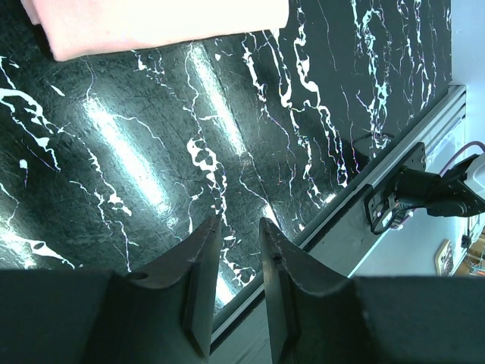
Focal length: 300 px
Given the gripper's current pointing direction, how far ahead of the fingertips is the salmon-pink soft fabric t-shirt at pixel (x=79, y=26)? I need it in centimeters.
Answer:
12.6
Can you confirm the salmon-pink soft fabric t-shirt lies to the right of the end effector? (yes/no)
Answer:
no
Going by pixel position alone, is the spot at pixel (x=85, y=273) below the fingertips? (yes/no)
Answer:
yes
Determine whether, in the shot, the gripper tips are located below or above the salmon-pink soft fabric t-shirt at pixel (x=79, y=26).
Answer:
below
